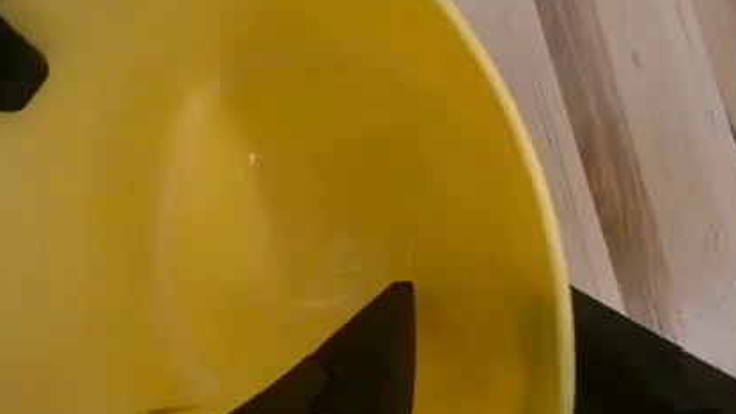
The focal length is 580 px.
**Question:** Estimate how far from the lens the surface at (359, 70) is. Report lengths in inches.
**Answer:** 4.4 in

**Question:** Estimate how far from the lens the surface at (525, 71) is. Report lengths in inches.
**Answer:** 7.3 in

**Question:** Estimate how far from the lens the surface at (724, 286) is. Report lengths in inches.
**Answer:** 6.3 in

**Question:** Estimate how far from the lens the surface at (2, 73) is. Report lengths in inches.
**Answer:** 4.0 in

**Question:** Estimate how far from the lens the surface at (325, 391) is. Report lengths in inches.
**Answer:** 2.6 in

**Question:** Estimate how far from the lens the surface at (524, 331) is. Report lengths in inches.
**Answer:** 3.3 in

